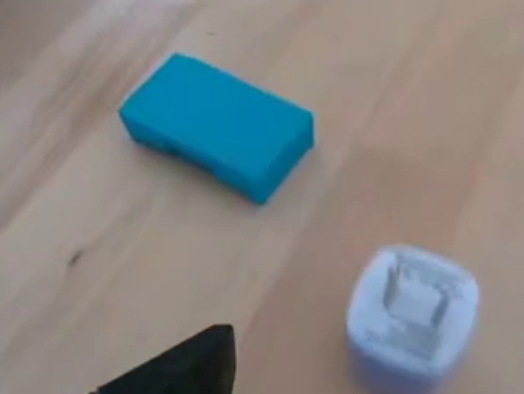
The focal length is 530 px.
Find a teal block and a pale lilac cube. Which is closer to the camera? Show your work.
Teal block: at (217, 125), depth ≈ 18.4 cm
Pale lilac cube: at (415, 321), depth ≈ 12.6 cm
Comparison: 12.6 < 18.4
Closer to the camera: pale lilac cube
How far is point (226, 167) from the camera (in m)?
0.177
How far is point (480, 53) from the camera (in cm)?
22.3
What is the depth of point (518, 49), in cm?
22.4
